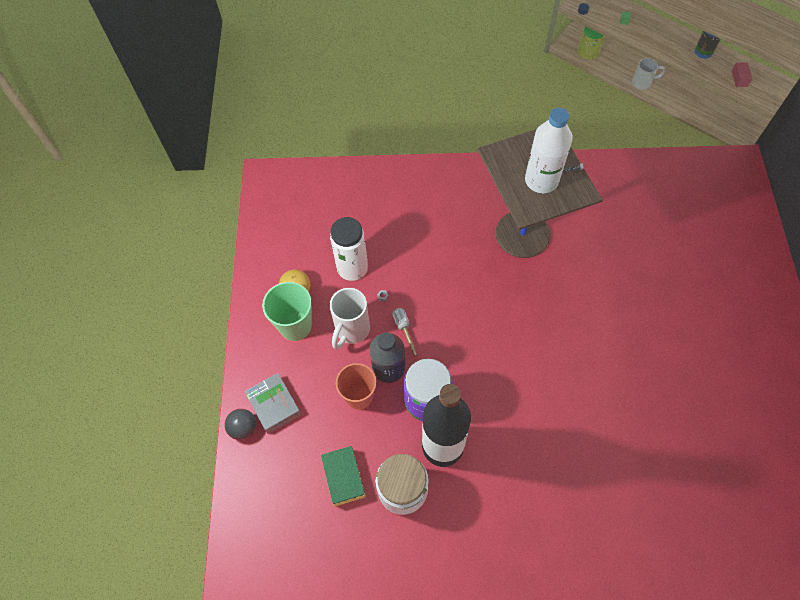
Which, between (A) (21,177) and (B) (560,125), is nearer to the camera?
(B) (560,125)

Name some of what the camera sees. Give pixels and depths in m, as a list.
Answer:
- screwdriver [403, 325]: 1.363 m

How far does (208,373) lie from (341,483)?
3.266 feet

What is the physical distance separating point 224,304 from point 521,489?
1.260 metres

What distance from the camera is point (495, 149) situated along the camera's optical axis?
4.274ft

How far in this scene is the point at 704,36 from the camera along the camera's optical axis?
2274 mm

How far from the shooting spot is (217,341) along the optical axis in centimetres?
214.5

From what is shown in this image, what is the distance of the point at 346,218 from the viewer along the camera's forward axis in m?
1.322

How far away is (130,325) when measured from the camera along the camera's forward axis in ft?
7.131

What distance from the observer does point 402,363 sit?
1.286 m

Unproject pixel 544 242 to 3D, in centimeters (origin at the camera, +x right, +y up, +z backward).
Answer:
(29.7, 11.8, -145.4)

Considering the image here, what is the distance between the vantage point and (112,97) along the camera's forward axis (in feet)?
8.439

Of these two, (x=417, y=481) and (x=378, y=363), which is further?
(x=378, y=363)

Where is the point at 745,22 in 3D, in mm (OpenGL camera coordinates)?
(1052, 845, -2151)

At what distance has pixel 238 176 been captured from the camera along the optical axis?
2.409 meters

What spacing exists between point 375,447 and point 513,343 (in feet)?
1.090

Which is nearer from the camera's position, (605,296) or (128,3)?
(605,296)

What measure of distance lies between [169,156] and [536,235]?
141.5 cm
